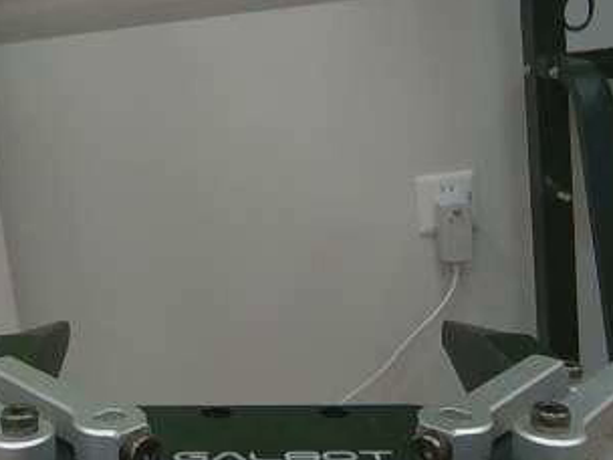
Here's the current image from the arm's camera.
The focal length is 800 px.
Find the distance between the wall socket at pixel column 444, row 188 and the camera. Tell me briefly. Looks like 1.150 m.
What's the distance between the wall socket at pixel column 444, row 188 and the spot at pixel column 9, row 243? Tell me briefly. Estimated: 0.614 m.
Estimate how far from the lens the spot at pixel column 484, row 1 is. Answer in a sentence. The depth is 1.102 m.
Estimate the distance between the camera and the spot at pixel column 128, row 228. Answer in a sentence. It's roughly 1.089 m from the lens.
